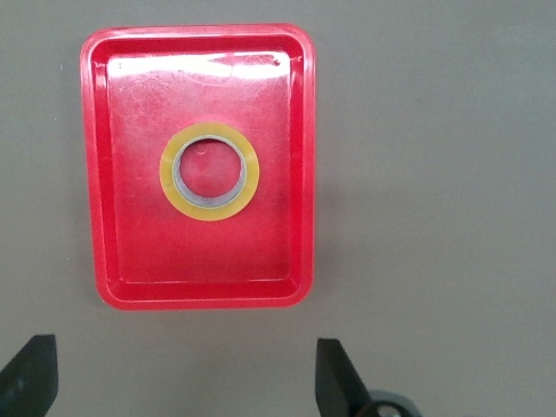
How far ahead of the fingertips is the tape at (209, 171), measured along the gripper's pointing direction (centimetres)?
38.6 centimetres.

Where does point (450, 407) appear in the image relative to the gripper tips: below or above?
Below.

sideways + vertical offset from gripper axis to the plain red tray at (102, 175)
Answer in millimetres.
125 millimetres to the left; 33 millimetres up.

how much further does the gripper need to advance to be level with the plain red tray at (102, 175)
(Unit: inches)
14.4 inches.

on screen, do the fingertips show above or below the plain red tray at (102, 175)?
Below.

